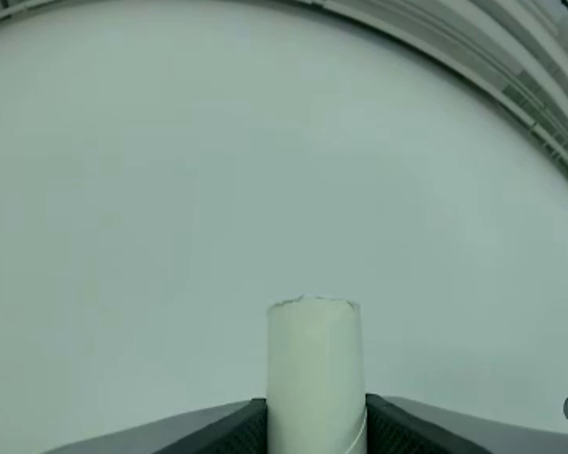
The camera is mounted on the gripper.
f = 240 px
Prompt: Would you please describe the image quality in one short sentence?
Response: The image looks somewhat soft, with a slight greenish tint.

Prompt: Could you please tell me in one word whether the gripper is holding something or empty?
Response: Holding

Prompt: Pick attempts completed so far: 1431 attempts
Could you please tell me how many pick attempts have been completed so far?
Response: 1431 attempts

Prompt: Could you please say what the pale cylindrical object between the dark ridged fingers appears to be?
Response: It appears to be a white tube or roll with a slightly rough end.

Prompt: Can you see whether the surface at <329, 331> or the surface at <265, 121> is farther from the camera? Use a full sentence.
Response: Comparing the surface at <265, 121> and the surface at <329, 331>, the more distant object is the surface at <265, 121>.

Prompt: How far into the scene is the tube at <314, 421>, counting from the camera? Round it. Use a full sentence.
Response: The range from the camera to the tube at <314, 421> is 8 centimetres.

